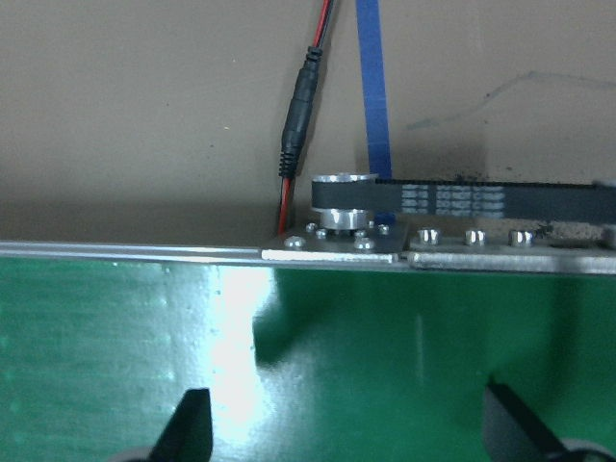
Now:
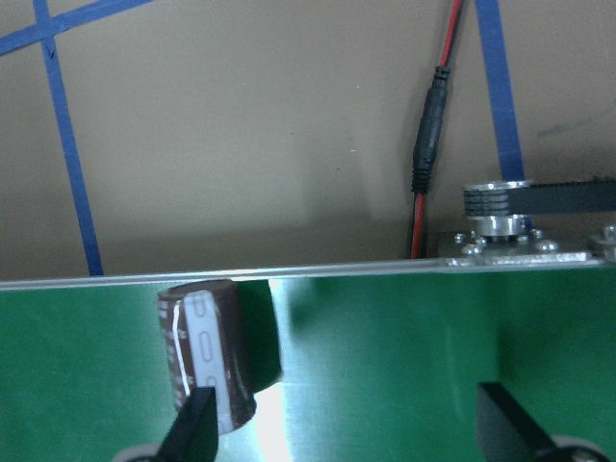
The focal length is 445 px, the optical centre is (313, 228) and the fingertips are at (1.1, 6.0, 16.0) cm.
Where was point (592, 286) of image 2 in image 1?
[394, 290]
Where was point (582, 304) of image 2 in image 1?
[386, 307]
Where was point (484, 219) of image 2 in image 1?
[325, 212]
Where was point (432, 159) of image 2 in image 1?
[300, 144]
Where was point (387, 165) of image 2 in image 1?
[260, 146]
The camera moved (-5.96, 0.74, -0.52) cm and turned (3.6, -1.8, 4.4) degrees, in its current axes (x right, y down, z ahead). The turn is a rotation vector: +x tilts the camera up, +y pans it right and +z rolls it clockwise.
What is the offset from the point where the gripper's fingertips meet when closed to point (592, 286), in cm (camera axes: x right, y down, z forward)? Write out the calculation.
Match in image 1: (394, 290)
Lens distortion: small
With the camera's turn undone = (394, 290) rotated by (-3.6, 1.8, -4.4) degrees = (415, 312)
Disparity in x = 415 - 592 = -177 px
Pixels from centre = 415 - 313 = 102 px
Depth = (focal length * move right - pixels from centre * move ahead) / disparity = (445 * (-5.96) - 102 * (-0.52)) / (-177) = (-2652.2 - (-53.04)) / (-177) = -2599.16 / (-177) = 14.7 cm
Right of the camera = (x - centre x) * depth / focal length = (592 - 313) * 14.7 / 445 = 9.2 cm
Down from the camera = (y - centre y) * depth / focal length = (286 - 228) * 14.7 / 445 = 1.9 cm
From the fingertips = (right, down, depth) - fingertips = (9.2, 1.9, 14.7) - (1.1, 6.0, 16.0) = (8.1, -4.1, -1.3) cm
Between the fingers? no
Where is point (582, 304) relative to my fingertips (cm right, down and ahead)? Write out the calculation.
Match in image 1: (386, 307)
Lens distortion: small
With the camera's turn undone = (386, 307) rotated by (-3.6, 1.8, -4.4) degrees = (409, 330)
Disparity in x = 409 - 582 = -173 px
Pixels from centre = 409 - 313 = 96 px
Depth = (focal length * move right - pixels from centre * move ahead) / disparity = (445 * (-5.96) - 96 * (-0.52)) / (-173) = (-2652.2 - (-49.92)) / (-173) = -2602.28 / (-173) = 15.0 cm
Right of the camera = (x - centre x) * depth / focal length = (582 - 313) * 15.0 / 445 = 9.1 cm
Down from the camera = (y - centre y) * depth / focal length = (304 - 228) * 15.0 / 445 = 2.6 cm
From the fingertips = (right, down, depth) - fingertips = (9.1, 2.6, 15.0) - (1.1, 6.0, 16.0) = (8.0, -3.4, -1.0) cm
Between the fingers? no
